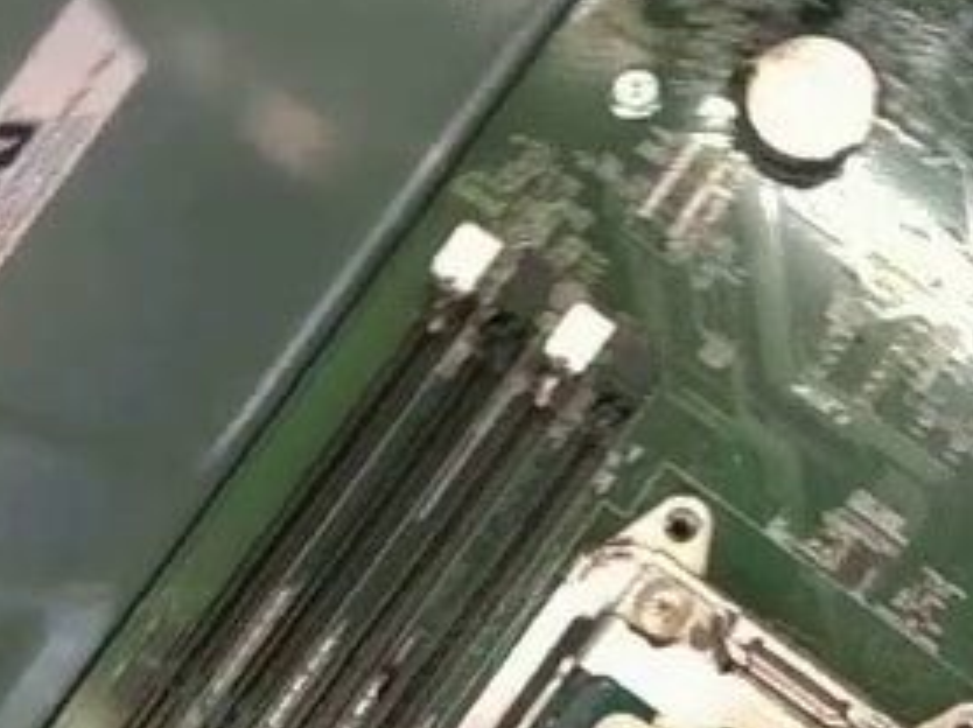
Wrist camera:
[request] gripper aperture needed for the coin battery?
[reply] 2.3 cm.
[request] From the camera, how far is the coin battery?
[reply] 21.6 cm.
